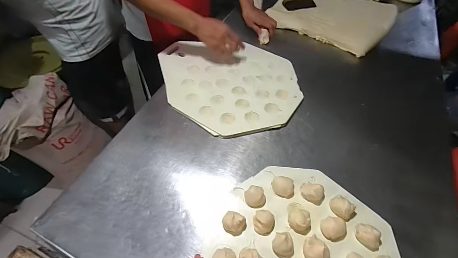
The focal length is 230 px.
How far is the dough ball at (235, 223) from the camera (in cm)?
48.8
